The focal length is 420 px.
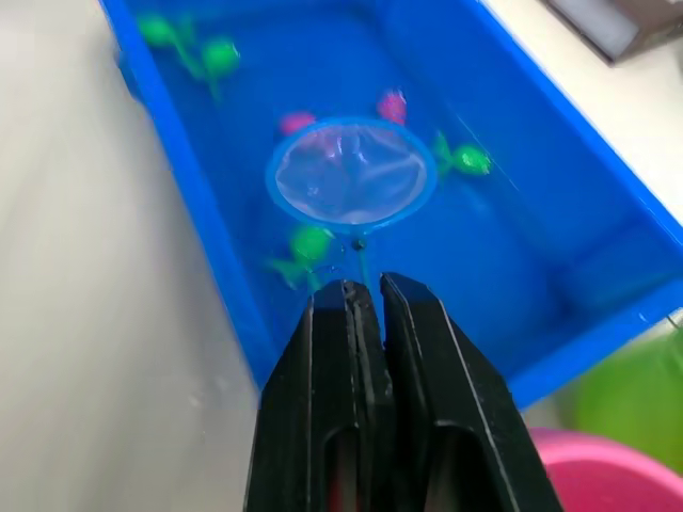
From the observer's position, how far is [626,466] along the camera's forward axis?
129 millimetres

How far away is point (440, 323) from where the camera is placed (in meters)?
0.071

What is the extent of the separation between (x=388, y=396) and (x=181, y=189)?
120 millimetres

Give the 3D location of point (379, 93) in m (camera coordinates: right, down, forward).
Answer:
(0.025, -0.104, 0.272)

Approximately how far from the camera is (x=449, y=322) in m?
0.072

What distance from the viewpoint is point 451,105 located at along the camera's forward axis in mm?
266

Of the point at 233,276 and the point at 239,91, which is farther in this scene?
the point at 239,91

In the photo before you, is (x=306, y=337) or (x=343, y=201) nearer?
(x=306, y=337)

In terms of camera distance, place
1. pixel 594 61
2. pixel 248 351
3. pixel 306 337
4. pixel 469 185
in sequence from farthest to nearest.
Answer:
pixel 594 61
pixel 469 185
pixel 248 351
pixel 306 337

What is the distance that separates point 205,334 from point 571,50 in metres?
0.383

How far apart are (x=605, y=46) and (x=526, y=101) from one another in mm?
200

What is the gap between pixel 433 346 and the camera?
0.066 m

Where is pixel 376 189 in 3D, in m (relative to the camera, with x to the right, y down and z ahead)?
(0.015, -0.028, 0.186)

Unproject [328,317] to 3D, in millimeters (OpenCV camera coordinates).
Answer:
(-2, 11, 73)

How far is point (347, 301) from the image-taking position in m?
0.079

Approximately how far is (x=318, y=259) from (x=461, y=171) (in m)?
0.113

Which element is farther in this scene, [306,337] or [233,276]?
[233,276]

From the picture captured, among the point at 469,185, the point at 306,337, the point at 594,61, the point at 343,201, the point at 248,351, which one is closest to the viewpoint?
the point at 306,337

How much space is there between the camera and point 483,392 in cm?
6.1

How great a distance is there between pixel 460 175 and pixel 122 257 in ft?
0.633

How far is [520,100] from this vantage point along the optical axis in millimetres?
227

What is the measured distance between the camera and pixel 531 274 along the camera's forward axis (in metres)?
0.231
